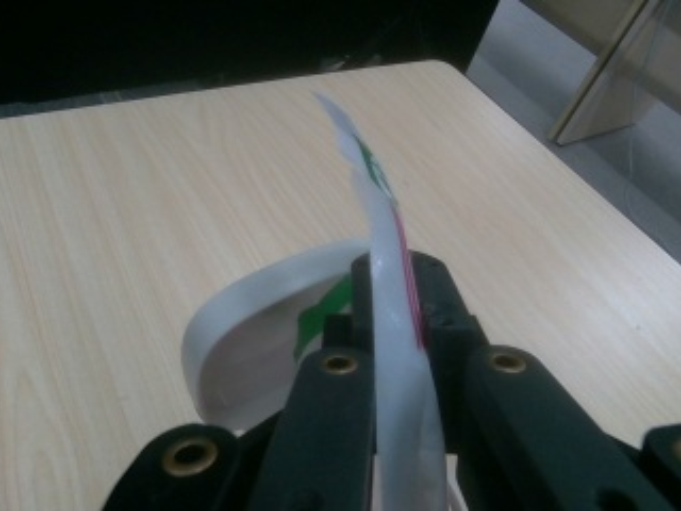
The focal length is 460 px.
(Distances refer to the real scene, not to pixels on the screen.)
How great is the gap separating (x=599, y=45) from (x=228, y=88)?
155.9 centimetres

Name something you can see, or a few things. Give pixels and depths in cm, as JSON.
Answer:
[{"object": "white round bowl", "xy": [252, 309], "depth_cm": 11.9}]

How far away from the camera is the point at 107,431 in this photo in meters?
0.258

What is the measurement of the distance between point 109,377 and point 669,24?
1.767 m

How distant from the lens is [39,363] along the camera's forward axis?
27.4cm

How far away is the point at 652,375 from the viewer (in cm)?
35.5

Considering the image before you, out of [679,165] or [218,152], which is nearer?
[218,152]

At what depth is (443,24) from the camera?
1.306m

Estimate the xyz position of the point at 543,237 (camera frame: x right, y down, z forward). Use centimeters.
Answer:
(19.2, -1.7, 43.2)

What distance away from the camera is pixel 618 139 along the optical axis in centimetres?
194.4

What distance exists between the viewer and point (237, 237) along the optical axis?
36.1 centimetres

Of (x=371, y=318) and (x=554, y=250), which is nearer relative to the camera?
(x=371, y=318)

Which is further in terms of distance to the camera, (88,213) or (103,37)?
(103,37)

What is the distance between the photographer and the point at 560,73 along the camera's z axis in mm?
2014

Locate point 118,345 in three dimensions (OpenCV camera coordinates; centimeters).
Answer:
(-13.8, 5.6, 28.9)

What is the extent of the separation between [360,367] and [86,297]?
0.290 metres

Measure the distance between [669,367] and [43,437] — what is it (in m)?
0.439

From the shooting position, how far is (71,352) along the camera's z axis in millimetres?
281
